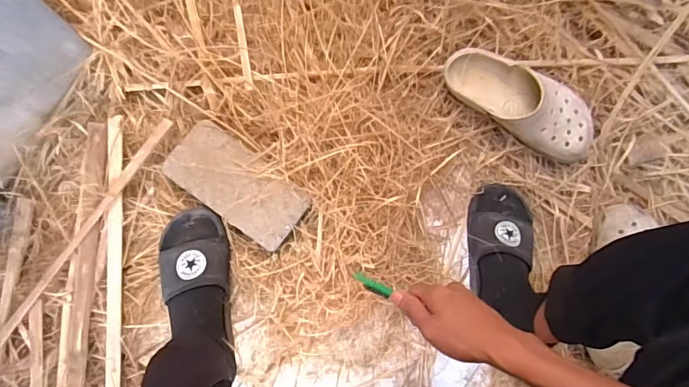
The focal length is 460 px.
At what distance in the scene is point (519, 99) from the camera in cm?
73.5

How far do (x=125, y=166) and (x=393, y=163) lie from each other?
0.412 meters

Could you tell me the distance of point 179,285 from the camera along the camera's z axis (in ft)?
2.168

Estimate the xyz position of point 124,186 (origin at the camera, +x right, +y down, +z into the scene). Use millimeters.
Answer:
(-342, -10, 718)

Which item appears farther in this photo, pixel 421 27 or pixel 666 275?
pixel 421 27

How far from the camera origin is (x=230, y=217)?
692mm

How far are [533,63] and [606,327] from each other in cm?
45.0

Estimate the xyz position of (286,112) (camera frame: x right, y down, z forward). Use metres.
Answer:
(-0.090, -0.126, 0.721)

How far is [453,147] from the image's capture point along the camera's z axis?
0.761 meters

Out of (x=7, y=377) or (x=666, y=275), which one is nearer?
(x=666, y=275)

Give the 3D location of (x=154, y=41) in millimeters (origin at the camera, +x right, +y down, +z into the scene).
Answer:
(-295, -234, 721)

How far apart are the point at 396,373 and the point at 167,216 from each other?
44.4 centimetres

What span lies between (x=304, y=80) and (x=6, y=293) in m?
0.542

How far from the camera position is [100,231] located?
0.695 metres

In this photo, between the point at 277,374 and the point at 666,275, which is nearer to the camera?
the point at 666,275

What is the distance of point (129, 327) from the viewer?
27.57 inches

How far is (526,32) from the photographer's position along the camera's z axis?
2.403ft

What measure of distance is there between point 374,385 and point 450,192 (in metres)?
0.341

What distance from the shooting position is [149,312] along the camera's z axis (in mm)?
715

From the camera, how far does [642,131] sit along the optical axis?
78.5 cm

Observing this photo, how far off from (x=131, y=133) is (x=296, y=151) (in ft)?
0.877
